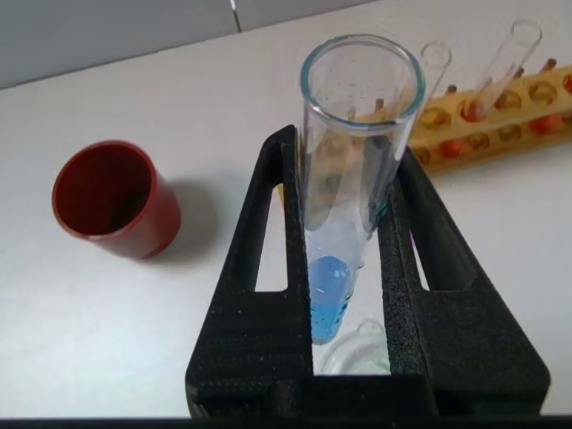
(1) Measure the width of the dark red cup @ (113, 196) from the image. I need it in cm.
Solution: roughly 11 centimetres
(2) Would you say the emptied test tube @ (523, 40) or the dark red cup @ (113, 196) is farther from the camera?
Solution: the dark red cup
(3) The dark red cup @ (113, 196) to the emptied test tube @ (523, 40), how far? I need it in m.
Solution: roughly 0.35 metres
